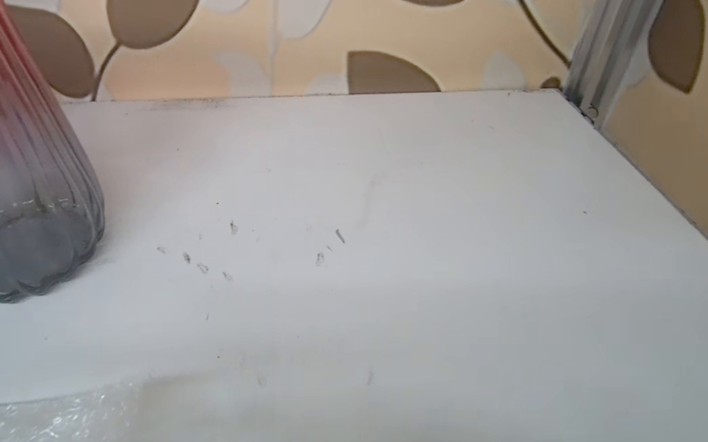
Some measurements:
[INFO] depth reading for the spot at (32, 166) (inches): 8.3
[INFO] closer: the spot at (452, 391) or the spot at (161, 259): spot at (452, 391)
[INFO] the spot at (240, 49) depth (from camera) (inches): 17.8
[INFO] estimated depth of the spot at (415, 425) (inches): 8.1
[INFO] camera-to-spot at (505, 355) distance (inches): 9.5
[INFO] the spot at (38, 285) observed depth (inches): 9.1
